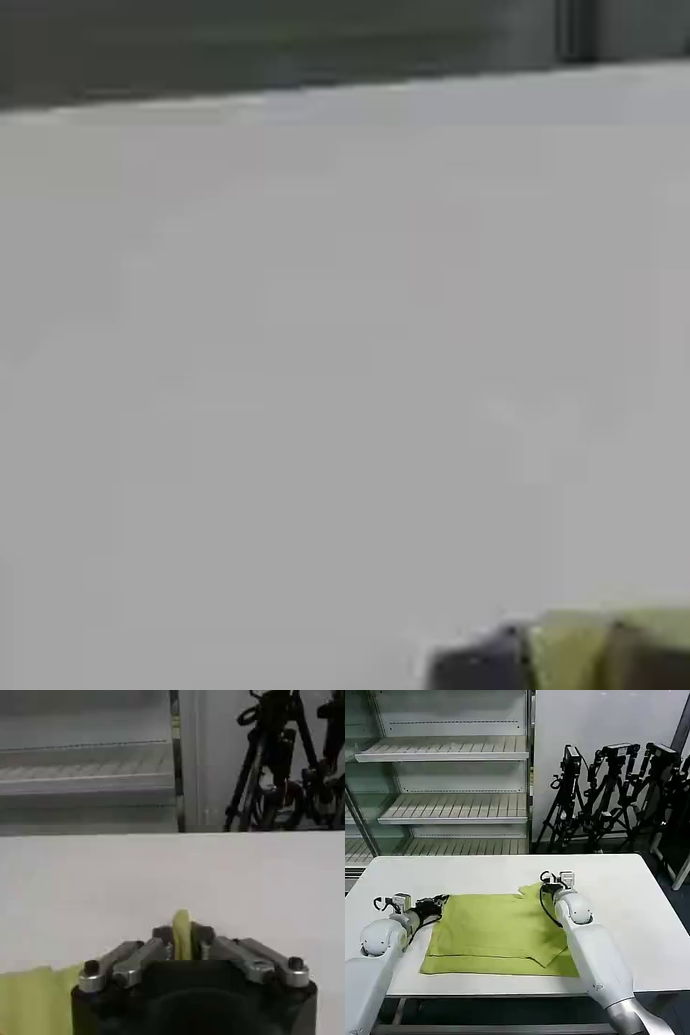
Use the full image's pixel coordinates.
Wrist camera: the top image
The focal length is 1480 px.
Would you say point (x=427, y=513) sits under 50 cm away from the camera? Yes
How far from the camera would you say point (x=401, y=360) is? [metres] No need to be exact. 0.31 m
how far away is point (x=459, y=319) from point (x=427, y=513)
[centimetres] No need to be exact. 7 cm
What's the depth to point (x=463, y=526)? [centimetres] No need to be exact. 27 cm
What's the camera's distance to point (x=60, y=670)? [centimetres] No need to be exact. 24 cm
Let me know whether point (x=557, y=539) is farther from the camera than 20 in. No
